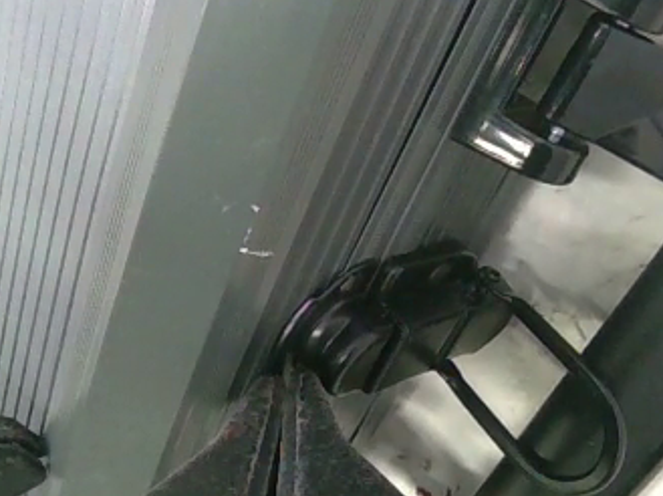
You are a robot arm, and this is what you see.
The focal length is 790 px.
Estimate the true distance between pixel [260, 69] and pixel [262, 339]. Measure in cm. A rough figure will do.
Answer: The distance is about 5 cm.
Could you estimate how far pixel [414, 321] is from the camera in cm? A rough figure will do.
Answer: Roughly 15 cm from the viewpoint.
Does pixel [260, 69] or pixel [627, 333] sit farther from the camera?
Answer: That would be pixel [627, 333].
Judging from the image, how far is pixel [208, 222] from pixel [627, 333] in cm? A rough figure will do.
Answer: Looks like 8 cm.
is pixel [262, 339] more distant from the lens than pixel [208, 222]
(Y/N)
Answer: Y.
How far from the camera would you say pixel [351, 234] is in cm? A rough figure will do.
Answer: Somewhere near 13 cm.
